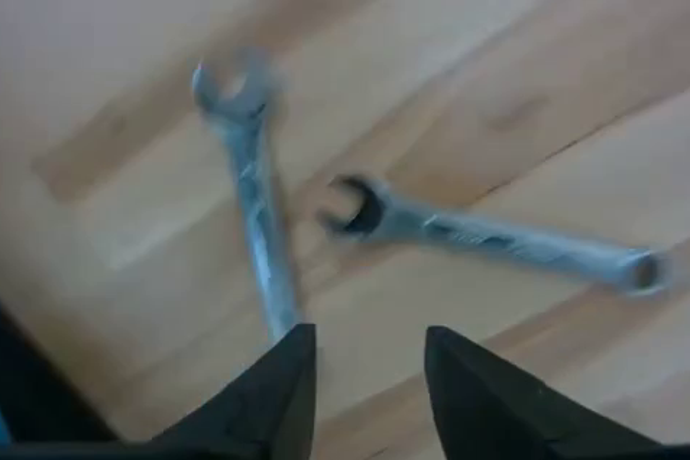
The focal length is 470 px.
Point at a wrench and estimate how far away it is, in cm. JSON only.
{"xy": [391, 217], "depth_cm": 15.1}
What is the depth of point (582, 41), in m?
0.131
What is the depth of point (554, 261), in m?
0.153
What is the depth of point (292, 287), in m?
0.160
